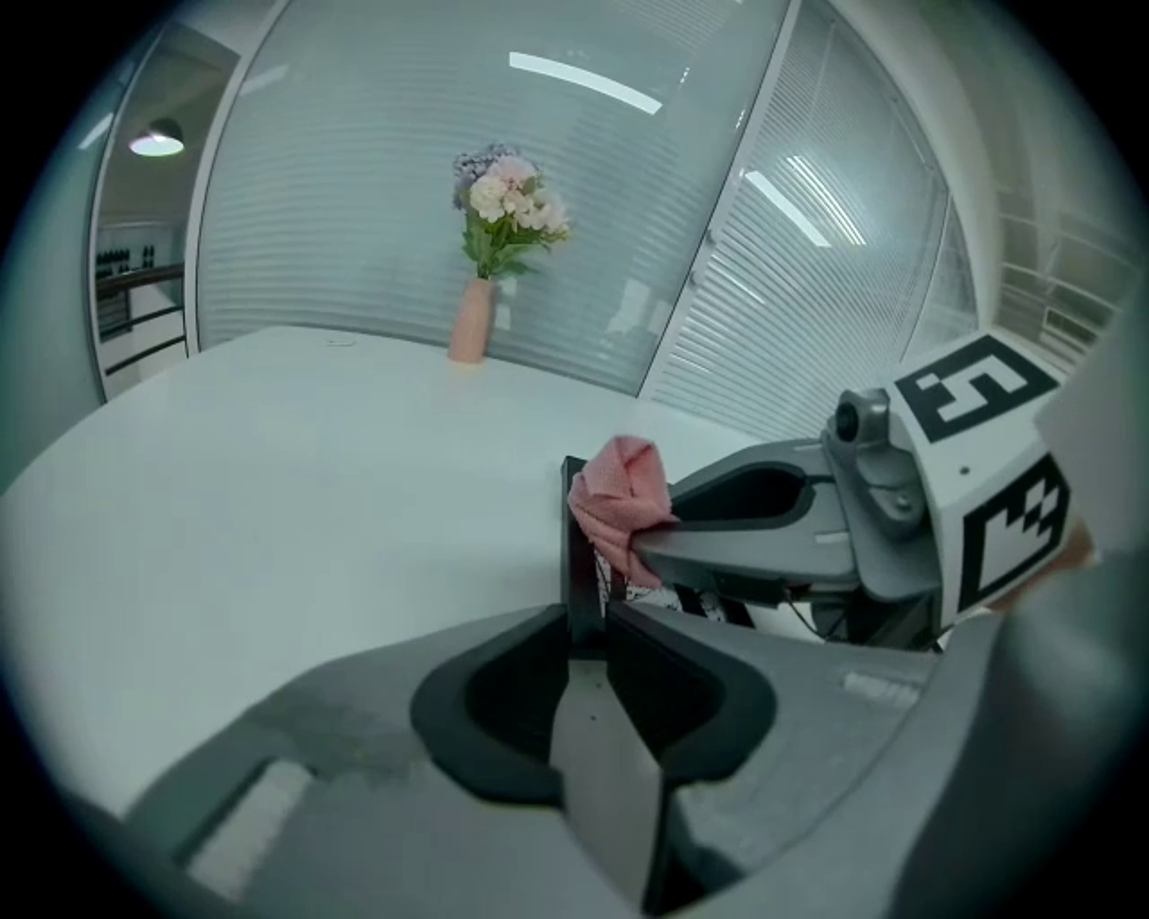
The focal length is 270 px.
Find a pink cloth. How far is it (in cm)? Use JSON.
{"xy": [620, 496], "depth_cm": 12.5}
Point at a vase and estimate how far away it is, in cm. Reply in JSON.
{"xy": [473, 323], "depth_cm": 36.4}
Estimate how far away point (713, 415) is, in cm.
63.8
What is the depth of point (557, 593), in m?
0.129
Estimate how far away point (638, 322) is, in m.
0.493
